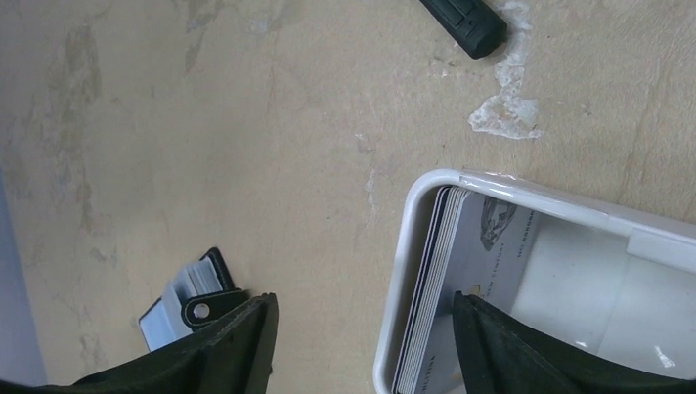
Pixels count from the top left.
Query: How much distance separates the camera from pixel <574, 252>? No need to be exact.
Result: Approximately 0.17 m.
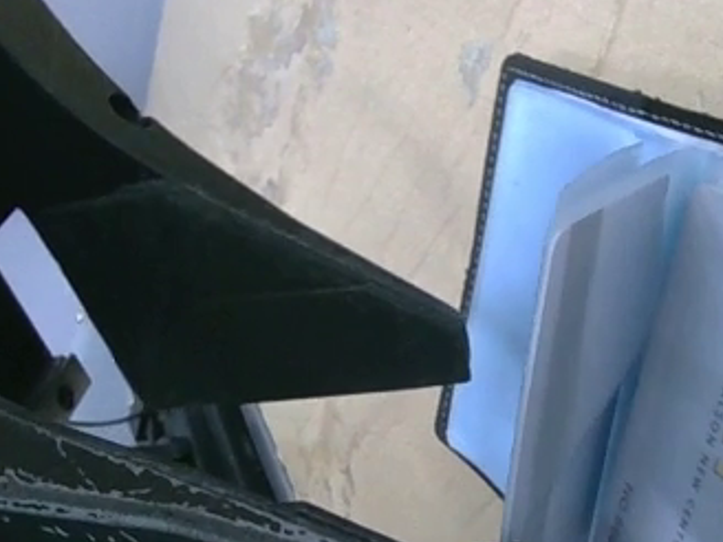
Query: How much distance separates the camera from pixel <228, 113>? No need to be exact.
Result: Approximately 0.47 m.
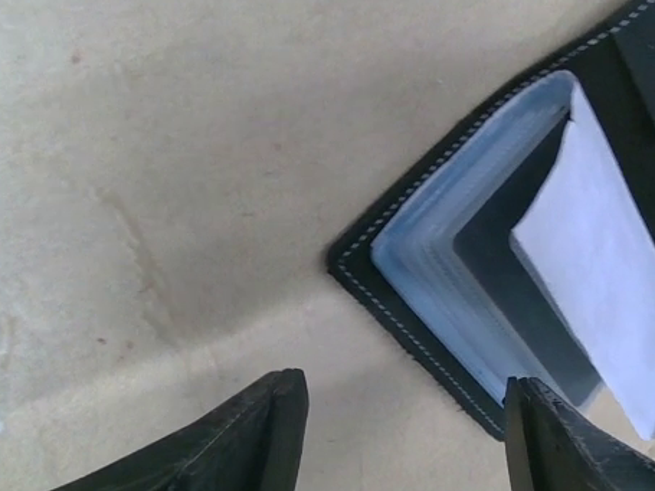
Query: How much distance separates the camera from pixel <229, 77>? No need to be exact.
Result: Approximately 0.15 m.
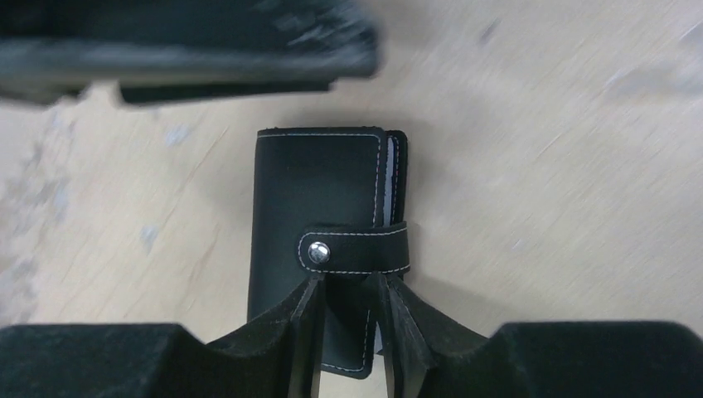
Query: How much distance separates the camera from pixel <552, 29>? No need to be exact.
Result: Approximately 0.15 m.
